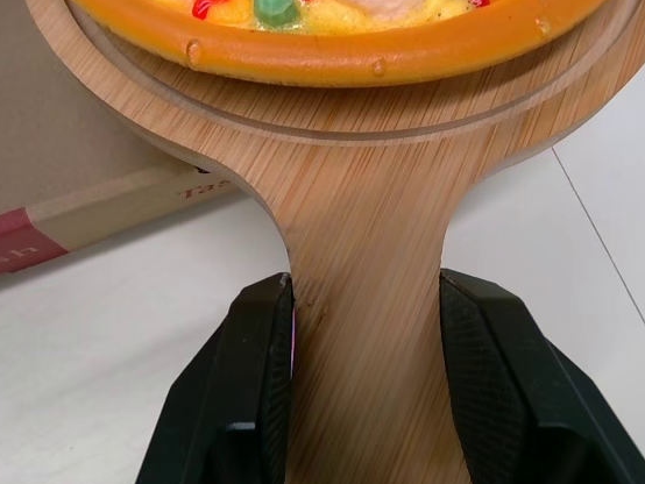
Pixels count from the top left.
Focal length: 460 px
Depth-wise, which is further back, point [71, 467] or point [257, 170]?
point [71, 467]
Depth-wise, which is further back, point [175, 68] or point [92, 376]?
point [92, 376]
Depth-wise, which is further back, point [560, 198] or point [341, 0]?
point [560, 198]
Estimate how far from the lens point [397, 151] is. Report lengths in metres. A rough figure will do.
roughly 0.10 meters
